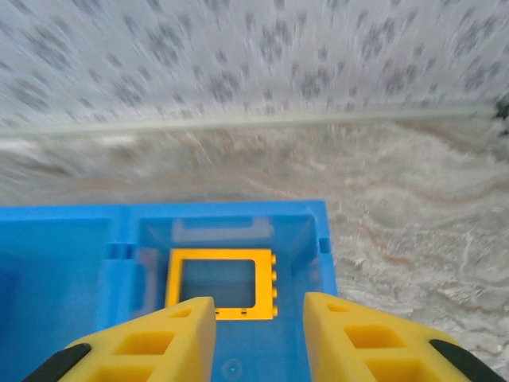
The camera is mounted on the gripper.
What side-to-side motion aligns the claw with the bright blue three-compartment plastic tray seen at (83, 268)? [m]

Left 0.175 m.

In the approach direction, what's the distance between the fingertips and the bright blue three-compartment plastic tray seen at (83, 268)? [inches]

Roughly 7.1 in.

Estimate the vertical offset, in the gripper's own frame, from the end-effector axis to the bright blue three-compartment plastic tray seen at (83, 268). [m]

Down 0.133 m.

